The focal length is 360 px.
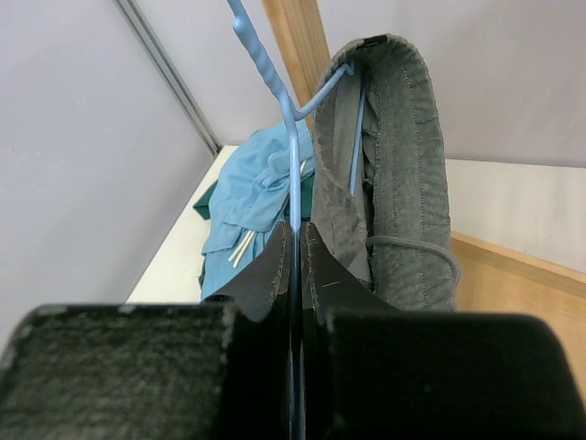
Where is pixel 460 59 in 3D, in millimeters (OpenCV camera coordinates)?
(265, -259, 568)

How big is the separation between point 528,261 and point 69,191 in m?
0.86

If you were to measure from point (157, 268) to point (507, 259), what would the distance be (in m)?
0.78

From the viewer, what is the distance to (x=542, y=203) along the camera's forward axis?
681 mm

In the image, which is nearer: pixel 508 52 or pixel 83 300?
pixel 508 52

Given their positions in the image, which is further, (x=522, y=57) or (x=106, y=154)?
(x=106, y=154)

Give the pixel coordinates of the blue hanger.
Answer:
[291,137]

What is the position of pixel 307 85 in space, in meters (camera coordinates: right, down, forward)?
(0.010, -0.119, 0.315)

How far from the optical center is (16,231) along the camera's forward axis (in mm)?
625

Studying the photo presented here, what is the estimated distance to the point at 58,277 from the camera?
2.288ft

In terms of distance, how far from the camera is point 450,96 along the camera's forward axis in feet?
2.05

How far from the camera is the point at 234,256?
631mm

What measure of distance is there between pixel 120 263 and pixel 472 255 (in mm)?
757

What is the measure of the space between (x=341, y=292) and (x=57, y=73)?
0.80 metres

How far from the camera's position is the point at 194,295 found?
81.4 centimetres

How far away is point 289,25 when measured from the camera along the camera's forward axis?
27.8 centimetres

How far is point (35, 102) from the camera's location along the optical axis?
632 mm

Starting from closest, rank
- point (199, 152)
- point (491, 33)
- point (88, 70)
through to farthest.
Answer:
1. point (491, 33)
2. point (88, 70)
3. point (199, 152)
